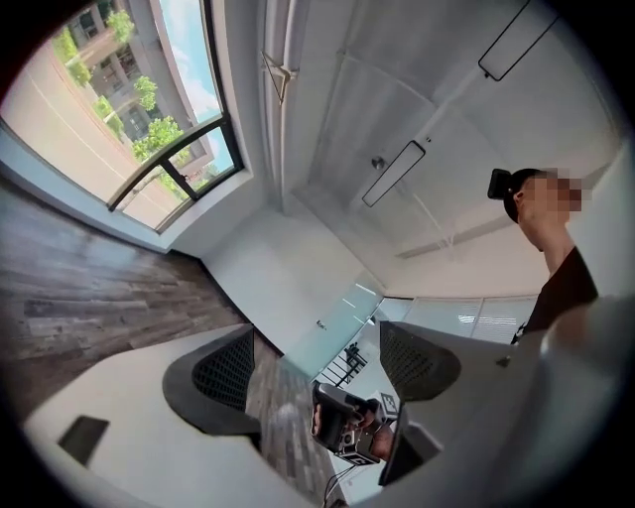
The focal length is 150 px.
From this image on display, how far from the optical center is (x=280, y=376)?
169.8cm

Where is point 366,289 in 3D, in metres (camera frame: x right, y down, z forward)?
(0.955, 0.666, 2.700)

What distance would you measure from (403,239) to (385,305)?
1342mm

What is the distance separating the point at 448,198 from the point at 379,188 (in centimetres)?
99.8

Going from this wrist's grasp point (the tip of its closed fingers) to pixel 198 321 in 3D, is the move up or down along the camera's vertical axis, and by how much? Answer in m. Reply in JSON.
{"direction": "down", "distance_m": 0.669}

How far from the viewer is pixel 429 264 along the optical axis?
2.198 meters

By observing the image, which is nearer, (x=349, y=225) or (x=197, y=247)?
(x=197, y=247)

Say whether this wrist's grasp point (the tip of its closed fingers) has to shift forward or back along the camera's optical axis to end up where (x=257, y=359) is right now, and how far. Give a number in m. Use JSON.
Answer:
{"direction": "forward", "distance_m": 1.509}

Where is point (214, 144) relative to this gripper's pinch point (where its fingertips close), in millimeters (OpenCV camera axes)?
(-1171, -1319, 1193)

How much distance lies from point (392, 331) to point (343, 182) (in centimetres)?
305.2

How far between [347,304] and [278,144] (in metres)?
2.571

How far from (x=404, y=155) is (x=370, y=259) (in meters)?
2.122

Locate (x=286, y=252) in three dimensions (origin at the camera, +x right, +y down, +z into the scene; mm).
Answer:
(-527, -25, 2635)

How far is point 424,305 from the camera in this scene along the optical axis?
170.2cm

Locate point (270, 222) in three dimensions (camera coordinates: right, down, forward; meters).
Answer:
(-0.853, -0.587, 2.717)

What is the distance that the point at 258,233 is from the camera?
2626 mm

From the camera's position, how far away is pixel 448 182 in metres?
1.404

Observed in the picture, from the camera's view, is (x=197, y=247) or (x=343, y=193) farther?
(x=343, y=193)

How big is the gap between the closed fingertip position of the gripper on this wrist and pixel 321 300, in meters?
2.541

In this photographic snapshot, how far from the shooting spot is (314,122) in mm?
1661

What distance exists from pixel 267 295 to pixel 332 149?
273.4 cm

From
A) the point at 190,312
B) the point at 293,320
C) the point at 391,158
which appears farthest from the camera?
the point at 293,320

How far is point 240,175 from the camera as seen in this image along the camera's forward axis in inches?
72.97

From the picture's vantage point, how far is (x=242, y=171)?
6.137ft

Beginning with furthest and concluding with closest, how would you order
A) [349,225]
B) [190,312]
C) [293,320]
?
[349,225], [293,320], [190,312]

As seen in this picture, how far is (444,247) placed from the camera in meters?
2.030

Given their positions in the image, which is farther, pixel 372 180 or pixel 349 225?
pixel 349 225
